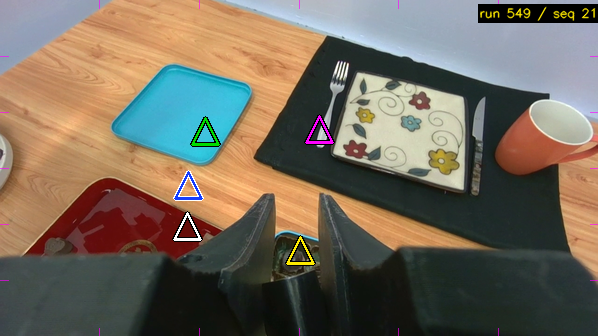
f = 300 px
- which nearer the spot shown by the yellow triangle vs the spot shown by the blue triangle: The spot shown by the yellow triangle
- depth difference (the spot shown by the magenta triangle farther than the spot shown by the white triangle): 9.6 cm
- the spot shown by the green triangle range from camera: 50.3 cm
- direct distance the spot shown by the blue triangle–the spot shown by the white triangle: 6.6 cm
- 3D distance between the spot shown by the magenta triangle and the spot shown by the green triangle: 19.0 cm
